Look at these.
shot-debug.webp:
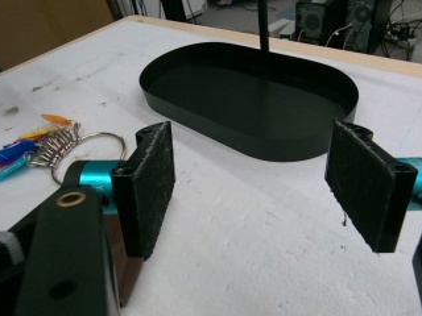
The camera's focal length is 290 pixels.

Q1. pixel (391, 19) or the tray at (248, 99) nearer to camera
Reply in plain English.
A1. Between the tray at (248, 99) and pixel (391, 19), the nearer to the camera turns out to be the tray at (248, 99).

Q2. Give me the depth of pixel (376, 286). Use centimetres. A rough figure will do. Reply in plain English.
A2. The photo places pixel (376, 286) at a depth of 18 centimeters.

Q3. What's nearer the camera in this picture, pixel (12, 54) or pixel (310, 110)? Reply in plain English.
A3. When pixel (12, 54) and pixel (310, 110) are compared by distance to the camera, the closer is pixel (310, 110).

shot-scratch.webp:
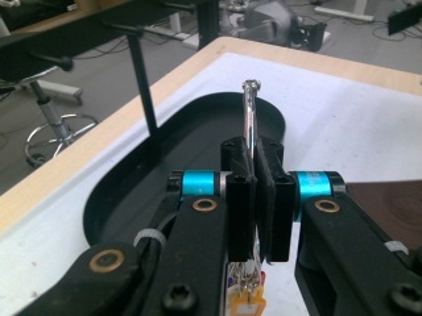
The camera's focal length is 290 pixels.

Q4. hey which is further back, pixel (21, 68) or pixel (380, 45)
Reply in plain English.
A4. From the camera's viewpoint, the farther of pixel (21, 68) and pixel (380, 45) is pixel (380, 45).

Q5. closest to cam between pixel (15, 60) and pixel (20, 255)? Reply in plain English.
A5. Of pixel (15, 60) and pixel (20, 255), the shallower in depth is pixel (15, 60).

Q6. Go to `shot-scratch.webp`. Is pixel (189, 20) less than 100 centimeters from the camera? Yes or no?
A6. No

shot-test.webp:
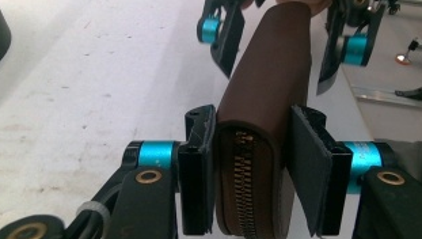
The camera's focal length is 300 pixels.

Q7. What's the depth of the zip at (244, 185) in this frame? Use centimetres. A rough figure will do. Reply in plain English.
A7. The distance from the camera to the zip at (244, 185) is 10 centimeters.

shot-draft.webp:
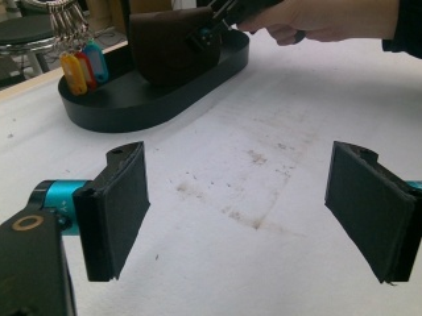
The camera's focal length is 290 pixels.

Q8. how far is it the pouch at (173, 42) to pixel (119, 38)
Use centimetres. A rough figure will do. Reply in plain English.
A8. The 3D distance between the pouch at (173, 42) and pixel (119, 38) comes to 238 centimeters.

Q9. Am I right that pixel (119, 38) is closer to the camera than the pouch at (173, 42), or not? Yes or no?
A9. No

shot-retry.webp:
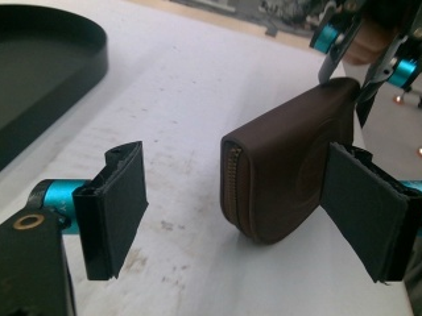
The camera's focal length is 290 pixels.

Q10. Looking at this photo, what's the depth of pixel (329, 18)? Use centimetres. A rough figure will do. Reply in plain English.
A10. The photo places pixel (329, 18) at a depth of 18 centimeters.

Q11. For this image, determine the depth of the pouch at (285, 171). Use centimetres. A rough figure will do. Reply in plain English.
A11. The camera depth at the pouch at (285, 171) is 16 centimeters.

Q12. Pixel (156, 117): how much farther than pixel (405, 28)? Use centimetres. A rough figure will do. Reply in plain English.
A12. The additional distance from the camera to pixel (156, 117), beyond pixel (405, 28), is 10 centimeters.

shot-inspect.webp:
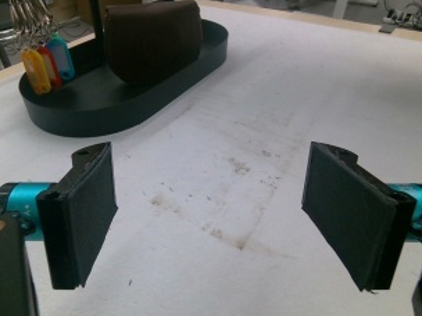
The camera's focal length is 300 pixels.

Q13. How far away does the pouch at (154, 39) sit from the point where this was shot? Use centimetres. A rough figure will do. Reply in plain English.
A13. The camera sees the pouch at (154, 39) at a depth of 31 centimeters.

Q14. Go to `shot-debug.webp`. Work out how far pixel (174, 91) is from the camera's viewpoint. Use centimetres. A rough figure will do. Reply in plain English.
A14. The estimated depth of pixel (174, 91) from the camera is 41 centimeters.

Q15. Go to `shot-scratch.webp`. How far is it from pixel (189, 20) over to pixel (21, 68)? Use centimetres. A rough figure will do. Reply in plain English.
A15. Taking depth into account, pixel (189, 20) and pixel (21, 68) are 247 centimeters apart.

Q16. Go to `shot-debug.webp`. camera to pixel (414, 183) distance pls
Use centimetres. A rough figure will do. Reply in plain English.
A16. Pixel (414, 183) lies at roughly 7 centimeters from the camera.

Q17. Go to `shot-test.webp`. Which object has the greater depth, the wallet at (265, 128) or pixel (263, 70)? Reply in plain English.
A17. Between the wallet at (265, 128) and pixel (263, 70), the one lying at greater depth is pixel (263, 70).

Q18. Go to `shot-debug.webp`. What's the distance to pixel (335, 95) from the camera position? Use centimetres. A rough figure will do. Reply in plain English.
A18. From the look of it, pixel (335, 95) is 33 centimeters from the camera.

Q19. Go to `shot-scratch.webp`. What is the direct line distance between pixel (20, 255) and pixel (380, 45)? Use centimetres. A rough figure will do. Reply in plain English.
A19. A string stretched from pixel (20, 255) to pixel (380, 45) would measure 234 centimeters.

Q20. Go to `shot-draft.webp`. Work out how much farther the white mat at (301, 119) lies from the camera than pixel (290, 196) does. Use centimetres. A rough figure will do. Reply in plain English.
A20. The difference in camera distance, the white mat at (301, 119) minus pixel (290, 196), is 8 centimeters.

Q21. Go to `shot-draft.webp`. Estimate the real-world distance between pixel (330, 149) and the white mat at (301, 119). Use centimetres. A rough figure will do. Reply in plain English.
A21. Pixel (330, 149) and the white mat at (301, 119) sit about 5 centimeters from each other.

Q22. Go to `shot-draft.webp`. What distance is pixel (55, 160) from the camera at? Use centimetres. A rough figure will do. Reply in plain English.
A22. Pixel (55, 160) has a depth from the camera of 27 centimeters.

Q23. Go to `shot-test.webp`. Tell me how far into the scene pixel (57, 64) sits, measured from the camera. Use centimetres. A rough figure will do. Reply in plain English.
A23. Pixel (57, 64) sits 24 centimeters from the camera.

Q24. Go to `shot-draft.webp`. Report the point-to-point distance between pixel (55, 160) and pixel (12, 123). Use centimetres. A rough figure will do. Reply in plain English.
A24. The distance of pixel (55, 160) from pixel (12, 123) is about 10 centimeters.

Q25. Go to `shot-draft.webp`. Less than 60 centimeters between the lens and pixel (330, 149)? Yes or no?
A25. Yes

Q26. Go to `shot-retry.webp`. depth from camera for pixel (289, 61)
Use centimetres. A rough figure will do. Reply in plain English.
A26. Along the camera's viewing axis, pixel (289, 61) is 42 centimeters out.

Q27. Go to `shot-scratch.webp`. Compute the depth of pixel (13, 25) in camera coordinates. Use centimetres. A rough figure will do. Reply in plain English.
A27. The camera sees pixel (13, 25) at a depth of 201 centimeters.

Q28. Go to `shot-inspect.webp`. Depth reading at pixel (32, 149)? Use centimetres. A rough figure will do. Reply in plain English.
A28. The range from the camera to pixel (32, 149) is 26 centimeters.

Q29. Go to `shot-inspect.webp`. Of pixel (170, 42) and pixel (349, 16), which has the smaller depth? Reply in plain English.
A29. Of pixel (170, 42) and pixel (349, 16), the camera is closer to pixel (170, 42).

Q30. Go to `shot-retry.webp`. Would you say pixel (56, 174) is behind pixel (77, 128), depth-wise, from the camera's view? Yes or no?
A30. No

